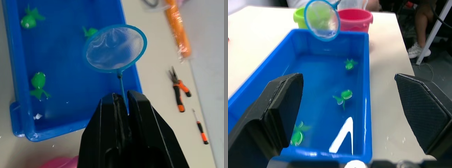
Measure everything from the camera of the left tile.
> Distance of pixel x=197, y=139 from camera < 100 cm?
yes
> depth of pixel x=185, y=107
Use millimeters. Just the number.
552
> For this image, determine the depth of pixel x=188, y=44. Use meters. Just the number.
0.644
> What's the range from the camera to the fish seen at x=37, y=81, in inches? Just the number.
8.9
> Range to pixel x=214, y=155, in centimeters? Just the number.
62.5
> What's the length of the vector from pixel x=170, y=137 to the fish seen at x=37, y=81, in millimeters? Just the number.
213
